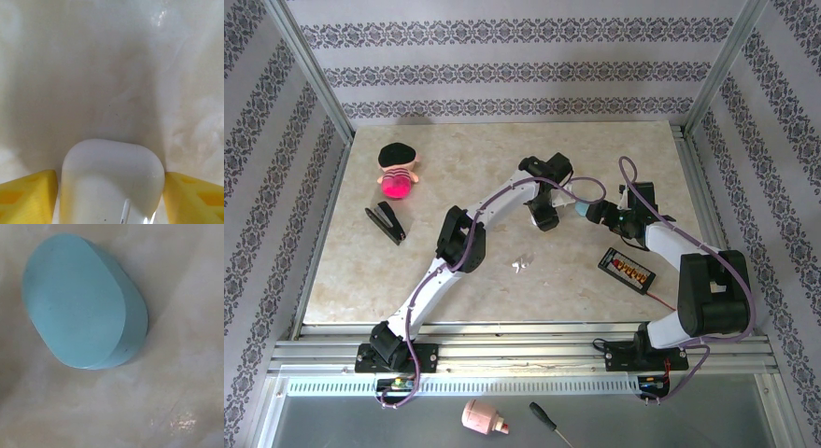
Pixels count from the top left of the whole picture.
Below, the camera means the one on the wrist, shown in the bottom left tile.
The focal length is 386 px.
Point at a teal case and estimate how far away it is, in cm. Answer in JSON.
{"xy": [85, 301], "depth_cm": 14.6}
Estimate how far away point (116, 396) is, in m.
0.17
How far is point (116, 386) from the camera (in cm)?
16.6
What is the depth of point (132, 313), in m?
0.14
